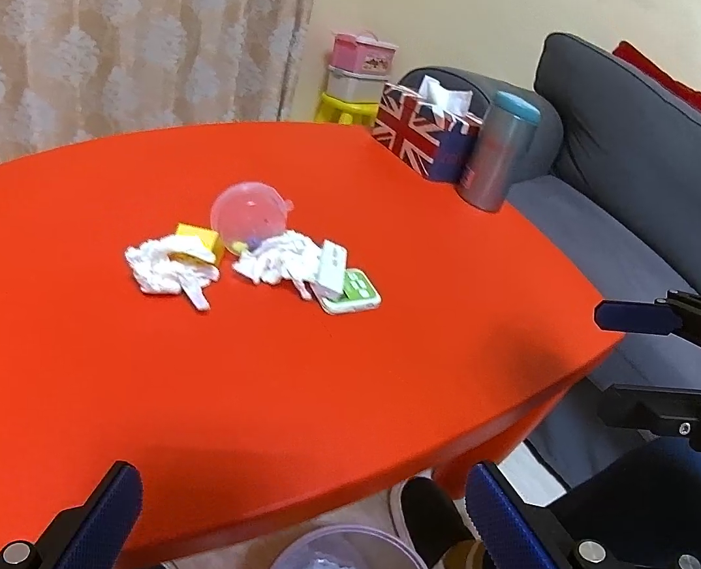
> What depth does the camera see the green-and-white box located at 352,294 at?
Approximately 11.9 in
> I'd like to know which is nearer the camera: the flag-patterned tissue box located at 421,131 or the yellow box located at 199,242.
The yellow box
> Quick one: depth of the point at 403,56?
Approximately 60.3 in
